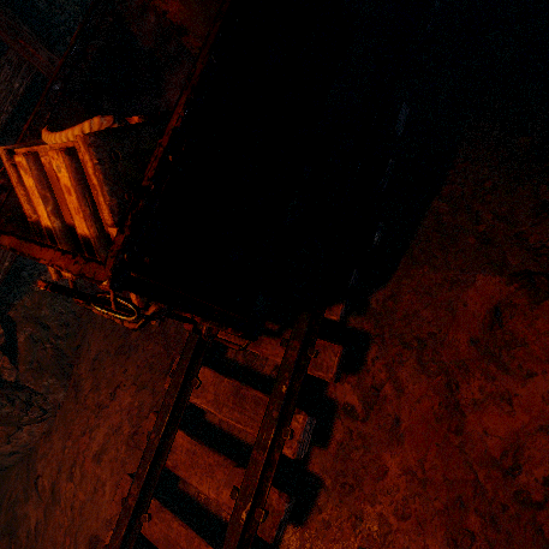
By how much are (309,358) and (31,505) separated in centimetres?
280

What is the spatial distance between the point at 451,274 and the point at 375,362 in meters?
0.66

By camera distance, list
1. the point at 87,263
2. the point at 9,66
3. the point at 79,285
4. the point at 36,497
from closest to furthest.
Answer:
1. the point at 87,263
2. the point at 9,66
3. the point at 36,497
4. the point at 79,285

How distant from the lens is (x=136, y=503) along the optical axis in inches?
92.7

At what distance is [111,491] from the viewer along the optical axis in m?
2.86

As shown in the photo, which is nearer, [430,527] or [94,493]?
[430,527]

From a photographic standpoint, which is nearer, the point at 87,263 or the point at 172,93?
the point at 87,263

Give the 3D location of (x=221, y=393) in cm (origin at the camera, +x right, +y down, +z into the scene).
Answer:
(-33, 72, 240)

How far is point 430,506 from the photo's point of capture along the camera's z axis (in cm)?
196

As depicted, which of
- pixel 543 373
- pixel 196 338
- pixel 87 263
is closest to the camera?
pixel 87 263

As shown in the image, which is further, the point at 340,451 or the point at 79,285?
the point at 79,285

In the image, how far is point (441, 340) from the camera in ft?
7.08

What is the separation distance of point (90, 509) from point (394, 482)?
2.23 m

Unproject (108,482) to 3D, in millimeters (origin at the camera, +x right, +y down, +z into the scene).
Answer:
(-1229, 1522, 2907)

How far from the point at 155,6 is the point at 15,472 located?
3.91 metres

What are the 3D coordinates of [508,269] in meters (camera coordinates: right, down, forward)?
(1.19, -0.03, 2.00)

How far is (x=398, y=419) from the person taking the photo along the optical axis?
2193mm

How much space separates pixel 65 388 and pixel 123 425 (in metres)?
0.81

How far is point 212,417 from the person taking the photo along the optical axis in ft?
8.69

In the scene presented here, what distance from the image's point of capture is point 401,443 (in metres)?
2.15

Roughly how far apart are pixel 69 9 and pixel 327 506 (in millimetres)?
4642

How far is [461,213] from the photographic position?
7.38 ft

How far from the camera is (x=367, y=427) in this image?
2.25m
